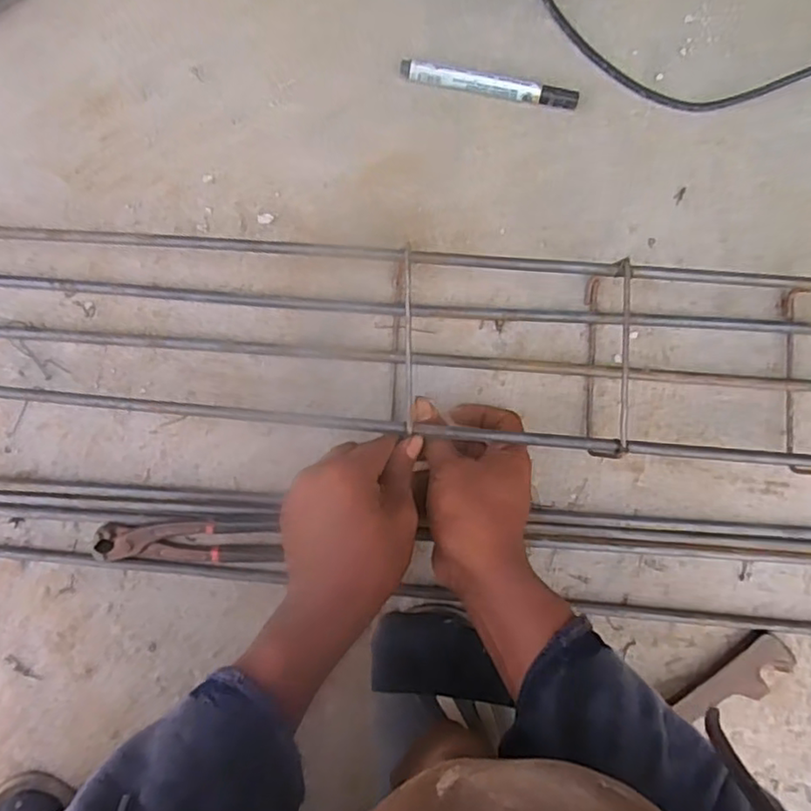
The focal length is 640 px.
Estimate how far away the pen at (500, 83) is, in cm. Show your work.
Opposite edges: (400, 68), (578, 102)
Physical size across the line of sight ~ 14.8 cm
Apparent size = sqrt((578 - 400)**2 + (102 - 68)**2) = 181 px
Distance = focal length * physical size / apparent size = 640 * 14.8 / 181 = 52.3 cm
